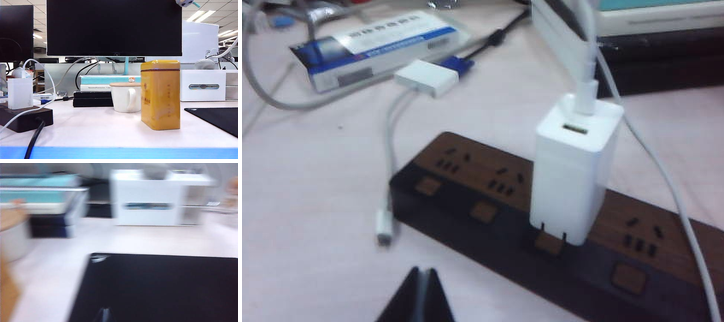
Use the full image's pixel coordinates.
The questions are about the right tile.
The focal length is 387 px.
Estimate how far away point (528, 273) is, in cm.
21.9
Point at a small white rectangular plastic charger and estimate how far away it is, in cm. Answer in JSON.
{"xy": [575, 167], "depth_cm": 18.7}
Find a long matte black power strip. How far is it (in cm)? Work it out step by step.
Position in the image: (505, 219)
Edge pixels: (390, 180), (704, 293)
Size in the image = sqrt((704 - 390)^2 + (293 - 180)^2) = 334 px
Actual size ≈ 18.7 cm
Depth = focal length * actual size / size in the image = 387 * 18.7 / 334 = 21.7 cm
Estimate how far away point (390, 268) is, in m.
0.243
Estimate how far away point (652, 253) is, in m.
0.208
